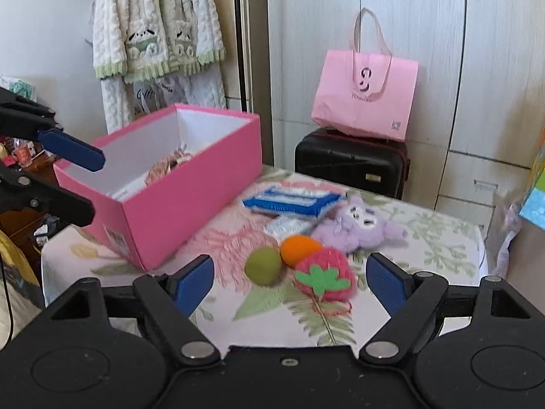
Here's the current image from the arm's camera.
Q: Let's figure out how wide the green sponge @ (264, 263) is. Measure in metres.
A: 0.040
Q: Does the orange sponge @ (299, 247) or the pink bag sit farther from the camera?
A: pink bag
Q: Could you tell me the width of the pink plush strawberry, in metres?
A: 0.061
